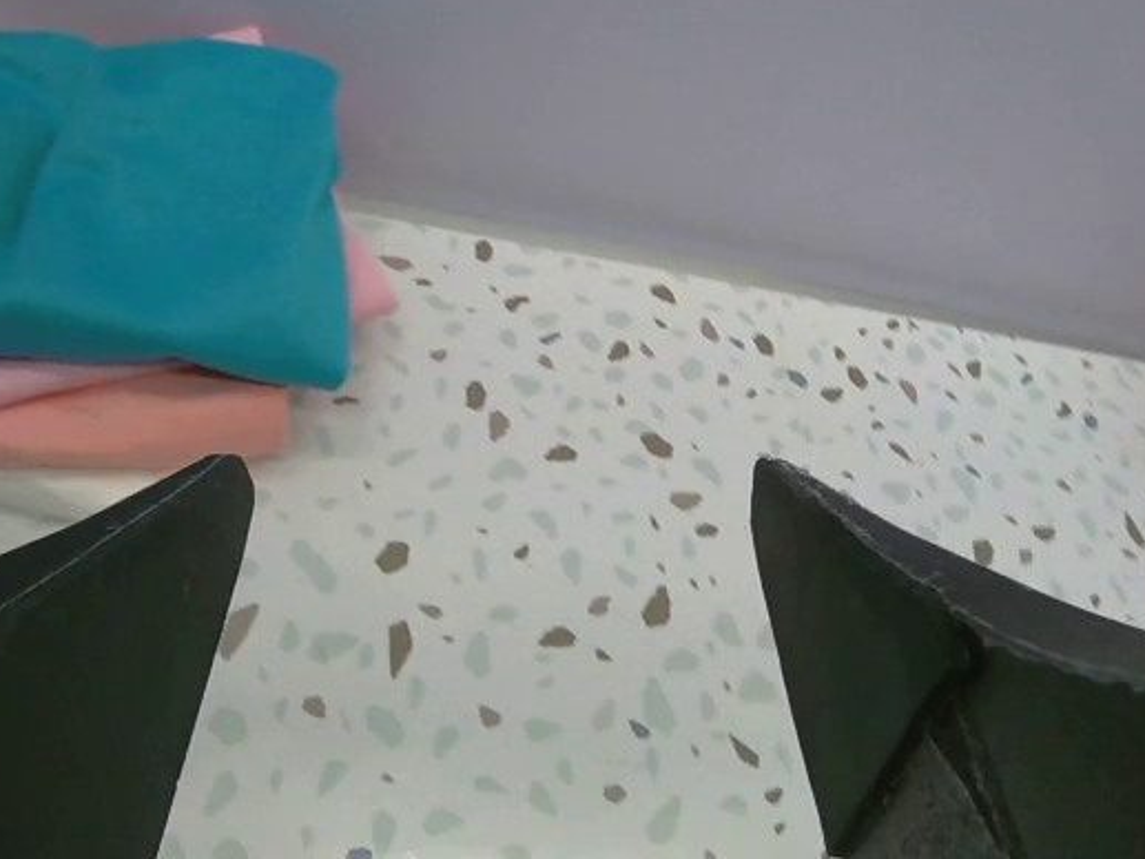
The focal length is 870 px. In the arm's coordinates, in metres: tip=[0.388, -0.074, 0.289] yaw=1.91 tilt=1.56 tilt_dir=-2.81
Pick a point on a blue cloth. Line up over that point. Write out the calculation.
Blue cloth: pixel (71, 200)
Spot straight below the gripper: (352, 826)
Offset right in the picture ~ -0.166 m
Offset up in the picture ~ 0.224 m
Picture right, in the arm's axes = (cos(yaw), sin(yaw)) = (cos(1.91), sin(1.91)) = (-0.333, 0.943)
Picture up, in the arm's axes = (-sin(yaw), cos(yaw)) = (-0.943, -0.333)
Move = offset right * picture right + offset up * picture up = -0.166 * (-0.333, 0.943) + 0.224 * (-0.943, -0.333) = (-0.156, -0.231) m
New position = tip + move = (0.388, -0.074) + (-0.156, -0.231) = (0.232, -0.305) m
Length of the move = sqrt((-0.156)**2 + (-0.231)**2) = 0.279 m
Lined up to begin with (within 0.02 m)? 0.279 >= 0.02, so no
